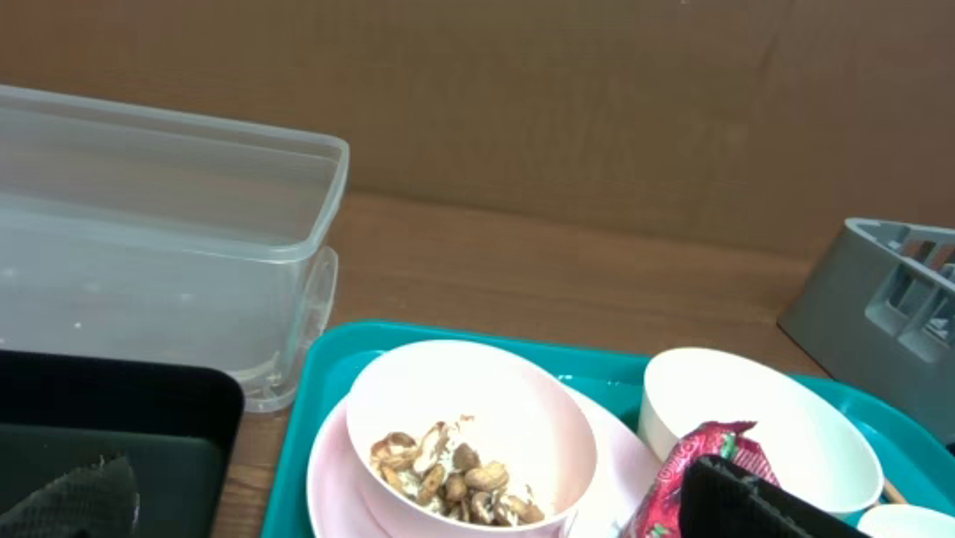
> Work out whether, in its camera frame, the gripper shifts up or down to point straight at the plate at 366,522.
down
> Moving forward 40 mm along where it's aimed, does the hand stay short of the plate at 366,522? Return a boolean.
True
> Is the gripper currently to the right of the plate at 366,522, so that it must move left? Return a boolean.
True
> Measure the sideways offset of the black tray at 20,432 from the jaws. [millimetres] Positive means right.
-193
> How far must the jaws travel forward to reach the level of the black tray at 20,432? [millimetres]
147
